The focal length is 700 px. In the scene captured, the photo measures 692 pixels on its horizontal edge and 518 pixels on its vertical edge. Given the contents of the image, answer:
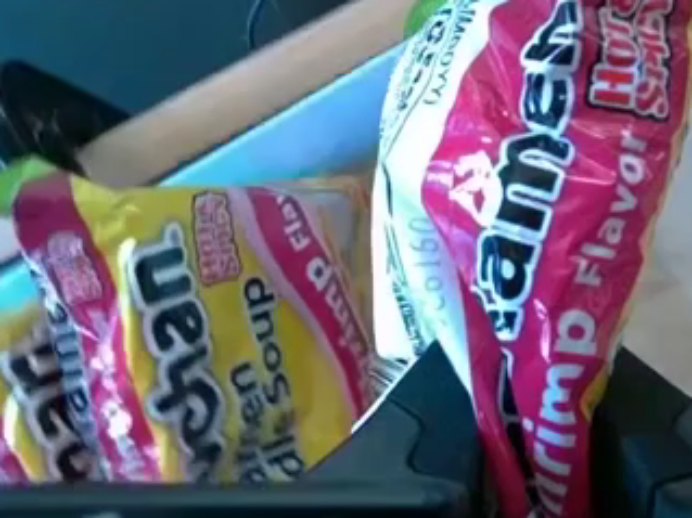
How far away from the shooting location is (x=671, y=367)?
9.02 inches

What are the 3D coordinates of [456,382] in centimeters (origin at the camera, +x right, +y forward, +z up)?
(1.3, 7.8, -1.4)

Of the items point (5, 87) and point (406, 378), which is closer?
point (406, 378)

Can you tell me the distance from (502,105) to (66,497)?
0.053m

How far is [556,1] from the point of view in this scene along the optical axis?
0.231ft

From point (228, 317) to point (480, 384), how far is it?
3.77 inches

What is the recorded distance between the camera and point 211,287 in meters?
0.157

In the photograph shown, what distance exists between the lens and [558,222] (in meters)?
0.067

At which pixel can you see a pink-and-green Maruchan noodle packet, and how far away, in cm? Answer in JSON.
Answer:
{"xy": [534, 202], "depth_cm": 6.8}

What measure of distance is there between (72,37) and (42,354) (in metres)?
1.056

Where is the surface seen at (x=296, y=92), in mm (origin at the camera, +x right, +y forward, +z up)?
(-15, 235, 55)

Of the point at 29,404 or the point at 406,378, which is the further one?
the point at 29,404

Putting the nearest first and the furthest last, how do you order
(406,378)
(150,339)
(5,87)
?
1. (406,378)
2. (150,339)
3. (5,87)

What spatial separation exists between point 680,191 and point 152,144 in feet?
0.592

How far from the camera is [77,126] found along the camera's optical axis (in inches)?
9.78

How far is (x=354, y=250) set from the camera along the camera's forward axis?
0.187 m

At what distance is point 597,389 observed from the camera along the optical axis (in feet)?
0.224

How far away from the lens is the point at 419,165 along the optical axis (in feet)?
0.254
